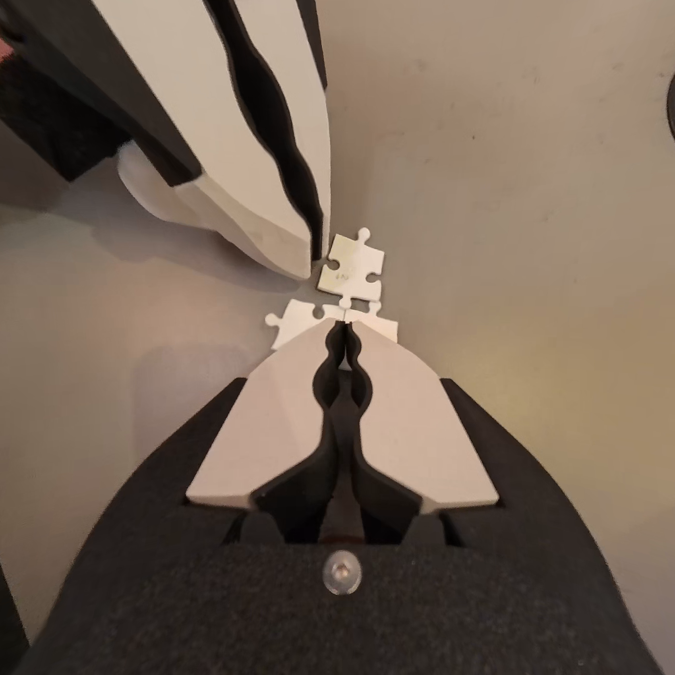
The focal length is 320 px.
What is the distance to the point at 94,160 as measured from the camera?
95 mm

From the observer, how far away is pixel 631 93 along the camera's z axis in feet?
0.532

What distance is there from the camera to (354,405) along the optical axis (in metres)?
0.142

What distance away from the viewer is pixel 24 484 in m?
0.141

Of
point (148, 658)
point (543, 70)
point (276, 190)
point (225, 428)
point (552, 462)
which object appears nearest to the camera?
point (148, 658)

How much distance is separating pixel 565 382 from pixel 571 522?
0.102m

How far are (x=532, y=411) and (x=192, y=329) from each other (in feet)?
0.522

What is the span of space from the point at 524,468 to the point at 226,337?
0.416 feet

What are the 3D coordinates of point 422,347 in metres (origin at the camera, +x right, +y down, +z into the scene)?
(0.039, 0.005, 0.146)

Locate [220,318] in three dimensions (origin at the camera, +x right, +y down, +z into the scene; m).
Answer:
(-0.055, -0.008, 0.151)

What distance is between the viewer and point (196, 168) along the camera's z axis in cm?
8.2

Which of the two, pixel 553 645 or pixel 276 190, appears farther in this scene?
pixel 276 190

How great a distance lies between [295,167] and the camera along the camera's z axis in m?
0.114

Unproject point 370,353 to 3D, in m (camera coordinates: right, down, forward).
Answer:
(0.011, 0.006, 0.105)

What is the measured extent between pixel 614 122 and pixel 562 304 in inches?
3.84

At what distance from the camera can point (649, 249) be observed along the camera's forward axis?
0.149 m

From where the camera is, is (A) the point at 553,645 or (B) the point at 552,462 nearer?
(A) the point at 553,645

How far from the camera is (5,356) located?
15.1cm

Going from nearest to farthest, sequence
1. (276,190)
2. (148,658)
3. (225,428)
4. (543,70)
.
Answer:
(148,658) → (225,428) → (276,190) → (543,70)

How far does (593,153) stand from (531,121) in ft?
0.111

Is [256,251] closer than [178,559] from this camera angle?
No

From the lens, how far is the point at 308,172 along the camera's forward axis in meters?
0.113

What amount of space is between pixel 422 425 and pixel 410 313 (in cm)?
7.9
